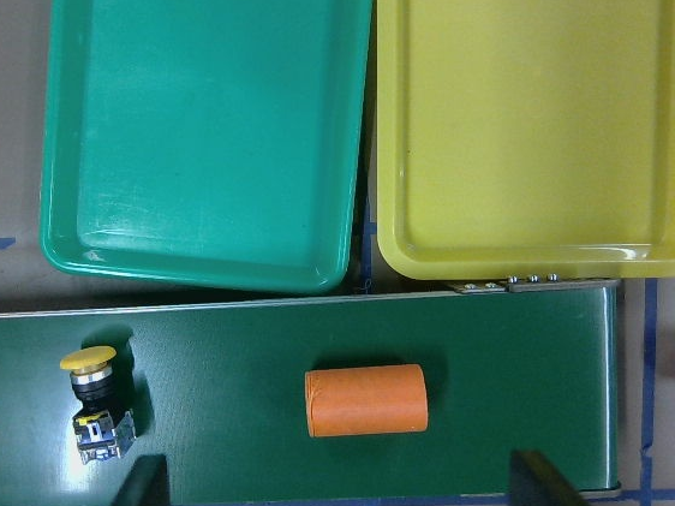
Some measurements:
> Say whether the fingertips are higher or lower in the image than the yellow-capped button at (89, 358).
Lower.
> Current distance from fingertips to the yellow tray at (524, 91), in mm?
~394 mm.
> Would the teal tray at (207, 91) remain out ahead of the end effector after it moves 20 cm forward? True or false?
True.
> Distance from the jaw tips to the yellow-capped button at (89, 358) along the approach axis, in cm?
~23.6 cm.
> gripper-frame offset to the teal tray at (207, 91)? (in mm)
Left 84 mm, up 165 mm, forward 323 mm.
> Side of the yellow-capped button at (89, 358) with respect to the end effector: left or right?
Left.
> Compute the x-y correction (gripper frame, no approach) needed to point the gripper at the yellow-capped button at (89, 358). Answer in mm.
Left 158 mm, down 37 mm.
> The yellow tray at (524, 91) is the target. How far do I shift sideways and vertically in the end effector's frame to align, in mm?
Right 175 mm, up 163 mm.
